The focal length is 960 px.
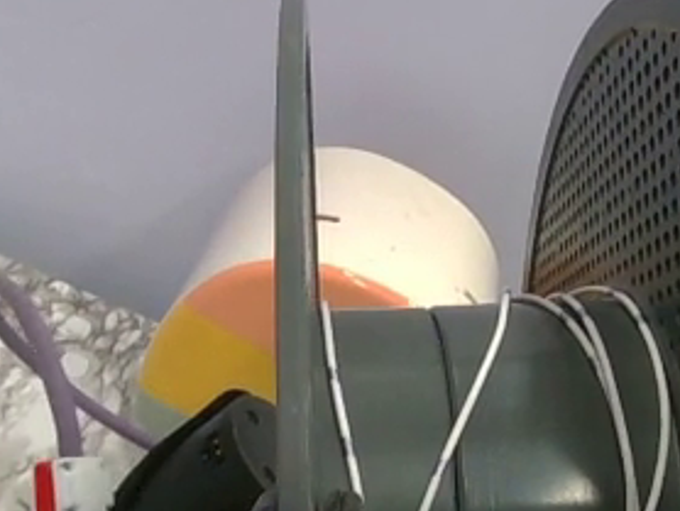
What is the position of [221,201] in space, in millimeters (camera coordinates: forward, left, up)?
(818, 99, 43)

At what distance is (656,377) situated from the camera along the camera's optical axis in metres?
0.180

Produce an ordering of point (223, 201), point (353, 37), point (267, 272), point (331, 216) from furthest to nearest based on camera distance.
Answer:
point (223, 201) > point (353, 37) > point (331, 216) > point (267, 272)

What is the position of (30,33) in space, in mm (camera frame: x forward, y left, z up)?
(748, 231, 164)

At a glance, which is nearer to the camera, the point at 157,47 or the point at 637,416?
the point at 637,416

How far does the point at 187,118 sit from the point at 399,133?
0.168 meters

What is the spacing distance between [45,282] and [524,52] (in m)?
0.429

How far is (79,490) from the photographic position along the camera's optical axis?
0.269m

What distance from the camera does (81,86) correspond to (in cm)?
77.1

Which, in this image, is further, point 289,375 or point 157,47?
point 157,47

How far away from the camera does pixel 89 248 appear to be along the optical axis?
0.848 metres

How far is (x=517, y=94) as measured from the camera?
745 mm

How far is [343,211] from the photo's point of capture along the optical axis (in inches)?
25.07

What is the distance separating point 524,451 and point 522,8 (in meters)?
0.585

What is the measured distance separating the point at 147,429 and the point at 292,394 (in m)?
0.584

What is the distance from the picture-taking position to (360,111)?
0.764 metres

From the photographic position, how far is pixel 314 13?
724 mm

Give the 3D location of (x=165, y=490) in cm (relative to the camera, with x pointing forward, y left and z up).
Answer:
(35.3, 6.6, -8.8)

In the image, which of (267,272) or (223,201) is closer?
(267,272)

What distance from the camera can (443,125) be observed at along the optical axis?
2.510 ft

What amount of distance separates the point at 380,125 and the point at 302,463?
0.675 meters

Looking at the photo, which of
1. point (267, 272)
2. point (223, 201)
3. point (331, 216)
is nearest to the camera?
point (267, 272)

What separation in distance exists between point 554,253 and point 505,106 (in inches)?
20.42
